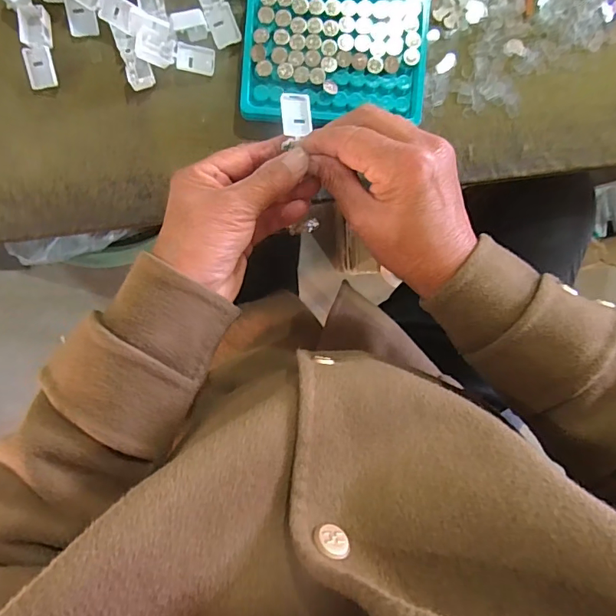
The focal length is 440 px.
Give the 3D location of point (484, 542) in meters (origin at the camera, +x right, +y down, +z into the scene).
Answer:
(0.069, 0.092, 0.180)

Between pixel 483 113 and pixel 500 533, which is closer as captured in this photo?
pixel 500 533

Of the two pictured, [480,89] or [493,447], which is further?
[480,89]

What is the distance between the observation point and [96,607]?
0.504 ft

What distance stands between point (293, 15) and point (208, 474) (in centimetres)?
30.0

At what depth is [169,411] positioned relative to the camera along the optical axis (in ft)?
0.856

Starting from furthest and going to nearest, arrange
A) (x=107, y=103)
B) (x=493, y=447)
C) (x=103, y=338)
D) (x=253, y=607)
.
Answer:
1. (x=107, y=103)
2. (x=103, y=338)
3. (x=493, y=447)
4. (x=253, y=607)

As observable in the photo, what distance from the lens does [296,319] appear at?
0.421 m

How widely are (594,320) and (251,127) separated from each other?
26.1 cm

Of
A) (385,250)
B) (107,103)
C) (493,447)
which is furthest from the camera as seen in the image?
(107,103)

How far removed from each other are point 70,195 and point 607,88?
0.414 meters

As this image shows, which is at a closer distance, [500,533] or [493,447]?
[500,533]

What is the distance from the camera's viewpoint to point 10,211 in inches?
12.37

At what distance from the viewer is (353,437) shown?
23.0 centimetres

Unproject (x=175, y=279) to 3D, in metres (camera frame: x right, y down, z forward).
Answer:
(-0.073, -0.016, 0.241)

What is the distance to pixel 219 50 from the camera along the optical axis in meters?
0.314

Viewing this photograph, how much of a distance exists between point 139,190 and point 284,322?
0.177 meters

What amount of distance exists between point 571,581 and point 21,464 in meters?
0.261

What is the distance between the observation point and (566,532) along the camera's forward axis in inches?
6.75

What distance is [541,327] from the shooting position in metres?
0.259

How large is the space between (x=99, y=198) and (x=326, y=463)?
24.7 cm

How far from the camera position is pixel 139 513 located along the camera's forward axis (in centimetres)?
17.7

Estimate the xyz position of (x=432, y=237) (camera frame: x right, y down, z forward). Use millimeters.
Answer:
(71, -41, 255)
